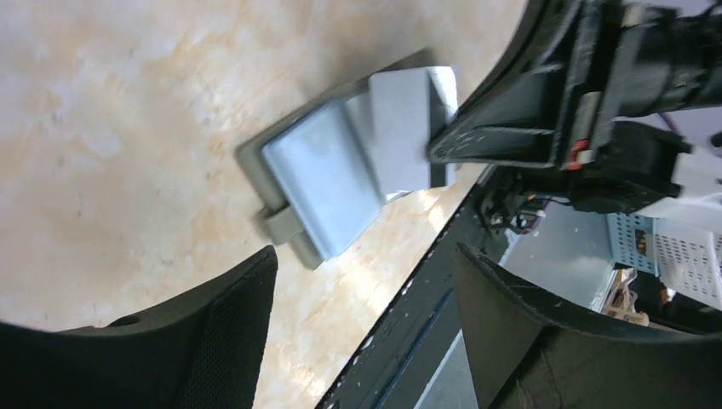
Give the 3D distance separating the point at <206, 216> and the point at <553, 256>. That's roughly 53.9 cm.
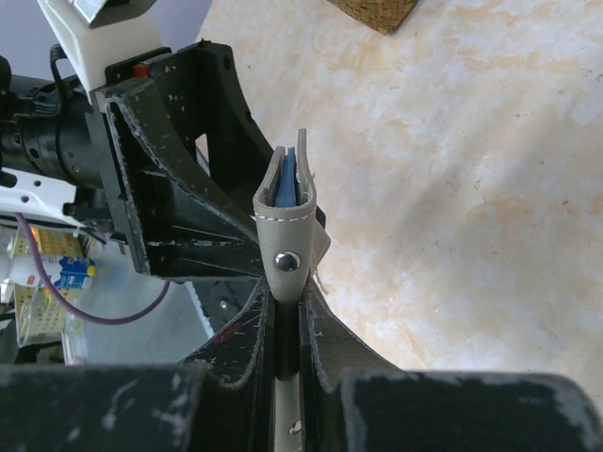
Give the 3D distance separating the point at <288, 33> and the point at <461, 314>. That's roughly 35.0 cm.
